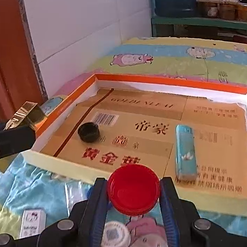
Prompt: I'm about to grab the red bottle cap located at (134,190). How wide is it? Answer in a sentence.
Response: To grasp the red bottle cap located at (134,190), the gripper must open about 31mm.

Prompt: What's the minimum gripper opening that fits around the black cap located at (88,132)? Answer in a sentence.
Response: The span of the black cap located at (88,132) from edge to edge is 31mm.

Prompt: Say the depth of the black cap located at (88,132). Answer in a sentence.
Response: The depth of the black cap located at (88,132) is 298mm.

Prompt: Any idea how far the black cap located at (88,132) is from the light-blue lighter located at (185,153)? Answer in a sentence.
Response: The real-world distance between the black cap located at (88,132) and the light-blue lighter located at (185,153) is approximately 137mm.

